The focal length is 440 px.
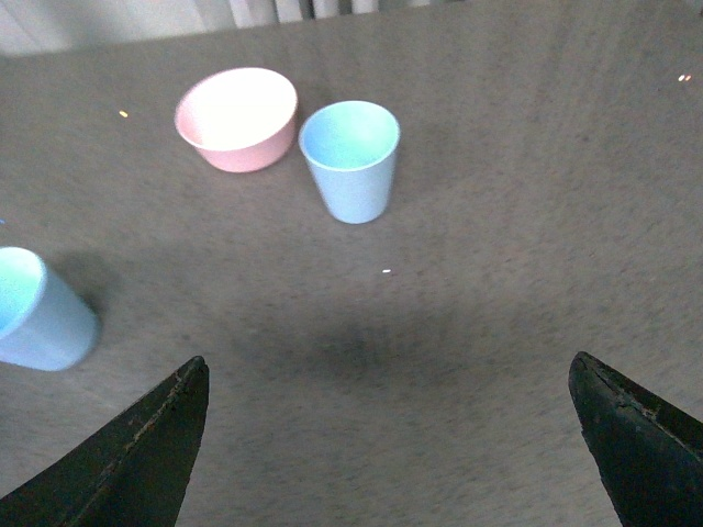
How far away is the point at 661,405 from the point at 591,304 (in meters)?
0.286

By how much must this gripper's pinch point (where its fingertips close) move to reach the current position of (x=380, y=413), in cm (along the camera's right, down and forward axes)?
(1.2, 7.9, 20.6)

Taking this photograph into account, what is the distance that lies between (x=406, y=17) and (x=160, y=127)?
0.346 metres

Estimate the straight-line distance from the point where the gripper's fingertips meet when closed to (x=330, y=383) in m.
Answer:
0.230

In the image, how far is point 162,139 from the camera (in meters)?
0.483

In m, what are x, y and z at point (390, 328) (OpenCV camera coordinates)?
(0.030, 0.046, 0.338)

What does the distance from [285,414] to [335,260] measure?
133 millimetres

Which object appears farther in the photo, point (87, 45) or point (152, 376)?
point (87, 45)

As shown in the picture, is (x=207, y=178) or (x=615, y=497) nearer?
(x=615, y=497)

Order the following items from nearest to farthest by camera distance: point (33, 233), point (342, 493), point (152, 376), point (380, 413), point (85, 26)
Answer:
point (342, 493) → point (380, 413) → point (152, 376) → point (33, 233) → point (85, 26)

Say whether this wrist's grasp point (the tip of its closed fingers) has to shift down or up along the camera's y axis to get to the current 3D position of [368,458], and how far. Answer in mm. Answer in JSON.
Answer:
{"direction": "down", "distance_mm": 104}

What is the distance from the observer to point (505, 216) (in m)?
0.385

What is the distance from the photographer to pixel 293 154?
0.450 m

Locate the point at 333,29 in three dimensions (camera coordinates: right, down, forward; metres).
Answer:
(-0.024, -0.315, 0.571)

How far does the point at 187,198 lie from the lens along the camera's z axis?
431mm

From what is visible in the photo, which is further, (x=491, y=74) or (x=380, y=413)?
(x=491, y=74)

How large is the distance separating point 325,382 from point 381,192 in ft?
0.516

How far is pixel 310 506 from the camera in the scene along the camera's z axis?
0.279 meters

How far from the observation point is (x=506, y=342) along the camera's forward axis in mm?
324

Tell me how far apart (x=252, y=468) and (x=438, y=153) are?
0.324m

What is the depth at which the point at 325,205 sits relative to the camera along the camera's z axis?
0.409m

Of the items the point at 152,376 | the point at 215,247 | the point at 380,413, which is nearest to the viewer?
the point at 380,413

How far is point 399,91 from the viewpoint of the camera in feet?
1.607

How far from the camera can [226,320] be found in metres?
0.355

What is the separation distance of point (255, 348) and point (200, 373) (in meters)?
0.253

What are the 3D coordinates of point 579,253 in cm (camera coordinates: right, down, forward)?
(18.8, -1.3, 35.9)

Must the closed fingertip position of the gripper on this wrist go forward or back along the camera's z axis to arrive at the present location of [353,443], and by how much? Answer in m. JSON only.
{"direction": "forward", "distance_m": 0.197}
